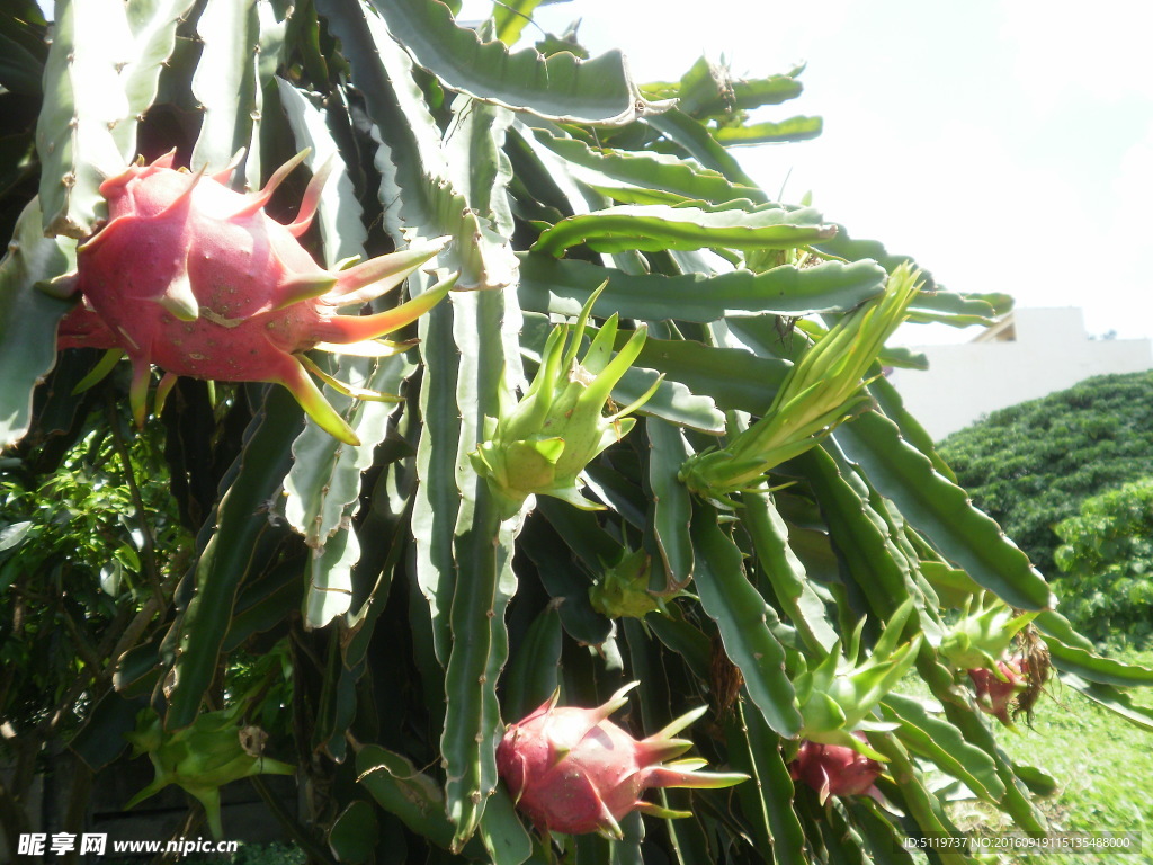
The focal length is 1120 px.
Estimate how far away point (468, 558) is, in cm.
64.4
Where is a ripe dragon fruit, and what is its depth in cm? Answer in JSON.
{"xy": [228, 290], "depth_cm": 49.0}
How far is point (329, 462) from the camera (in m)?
0.622
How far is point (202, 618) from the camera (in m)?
0.676
